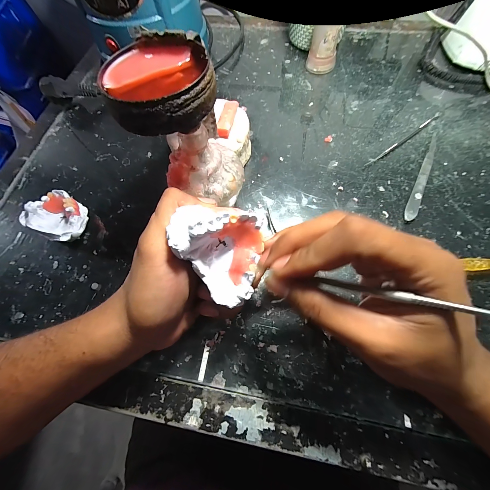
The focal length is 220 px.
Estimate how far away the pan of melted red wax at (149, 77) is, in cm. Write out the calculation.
Opposite edges: (97, 83), (216, 83)
True span ≈ 7.9 cm
Span in the image = 216 - 97 = 119 px
Distance from the camera = focal length × true span / span in the image = 220 × 7.9 / 119 = 14.6 cm
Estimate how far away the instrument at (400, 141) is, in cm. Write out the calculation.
Opposite edges: (365, 167), (438, 116)
True span ≈ 11.5 cm
Span in the image = √((438 - 365)² + (167 - 116)²) = 89 px
Distance from the camera = focal length × true span / span in the image = 220 × 11.5 / 89 = 28.4 cm
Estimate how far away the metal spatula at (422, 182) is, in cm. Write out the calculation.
Opposite edges: (436, 132), (404, 221)
True span ≈ 11.2 cm
Span in the image = √((436 - 404)² + (221 - 132)²) = 95 px
Distance from the camera = focal length × true span / span in the image = 220 × 11.2 / 95 = 25.9 cm
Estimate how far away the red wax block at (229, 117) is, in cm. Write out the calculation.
Opposite edges: (233, 100), (219, 137)
True span ≈ 4.5 cm
Span in the image = √((233 - 219)² + (137 - 100)²) = 40 px
Distance from the camera = focal length × true span / span in the image = 220 × 4.5 / 40 = 24.8 cm
